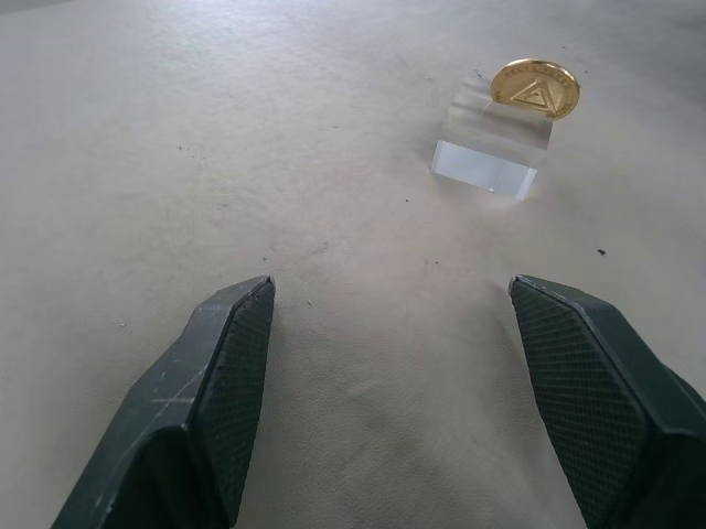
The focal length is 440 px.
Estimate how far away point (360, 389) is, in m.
0.094
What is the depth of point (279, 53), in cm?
16.9
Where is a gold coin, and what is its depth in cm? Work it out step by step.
Pixel: (535, 88)
Endpoints: (496, 74), (578, 99)
Span in the image = sqrt((578 - 496)**2 + (99 - 74)**2) = 86 px
True span ~ 2.4 cm
Depth = focal length * true span / span in the image = 440 * 2.4 / 86 = 12.3 cm
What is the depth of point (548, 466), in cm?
8.7
